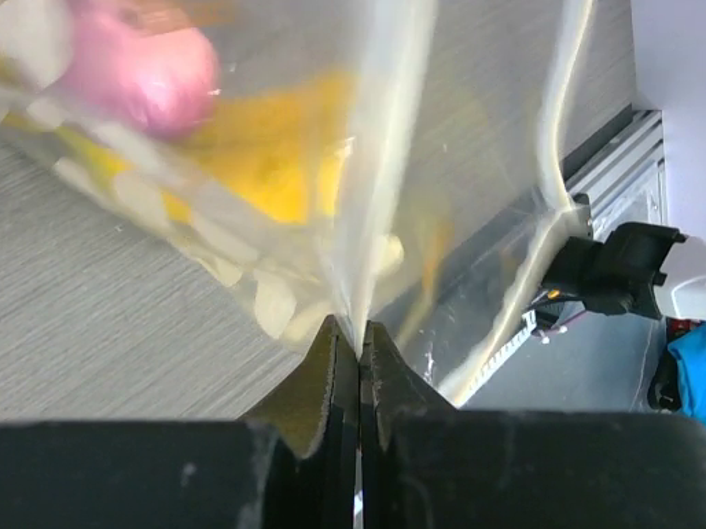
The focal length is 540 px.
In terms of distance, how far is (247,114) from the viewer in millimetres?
360

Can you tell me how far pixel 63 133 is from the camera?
11.65 inches

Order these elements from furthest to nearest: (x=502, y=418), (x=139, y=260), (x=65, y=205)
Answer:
(x=139, y=260) > (x=65, y=205) > (x=502, y=418)

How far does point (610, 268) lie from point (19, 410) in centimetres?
47.8

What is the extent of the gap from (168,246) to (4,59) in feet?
0.430

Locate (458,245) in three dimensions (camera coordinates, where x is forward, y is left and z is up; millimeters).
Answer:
(518, -101, 19)

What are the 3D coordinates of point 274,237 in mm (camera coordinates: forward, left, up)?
(384, 56, 20)

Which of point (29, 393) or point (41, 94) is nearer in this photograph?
point (41, 94)

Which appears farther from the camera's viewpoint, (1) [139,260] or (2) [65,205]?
(1) [139,260]

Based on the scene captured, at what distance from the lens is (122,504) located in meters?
0.031

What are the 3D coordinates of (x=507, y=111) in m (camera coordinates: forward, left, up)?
(0.525, -0.152, 0.150)

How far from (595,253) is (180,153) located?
407mm

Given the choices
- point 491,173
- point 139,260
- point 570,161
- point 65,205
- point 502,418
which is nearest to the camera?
point 502,418

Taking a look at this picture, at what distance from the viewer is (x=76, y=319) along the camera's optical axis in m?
0.322

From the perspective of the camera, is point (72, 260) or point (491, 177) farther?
point (491, 177)

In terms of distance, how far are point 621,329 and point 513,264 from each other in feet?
1.075

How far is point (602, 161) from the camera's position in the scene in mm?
660

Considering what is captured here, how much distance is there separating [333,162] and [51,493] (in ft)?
1.275

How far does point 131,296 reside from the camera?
33.8cm

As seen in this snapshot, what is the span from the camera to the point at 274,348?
41.3 centimetres

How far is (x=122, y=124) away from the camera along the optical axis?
0.312m

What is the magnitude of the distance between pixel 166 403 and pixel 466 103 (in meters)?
0.352

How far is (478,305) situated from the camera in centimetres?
55.4
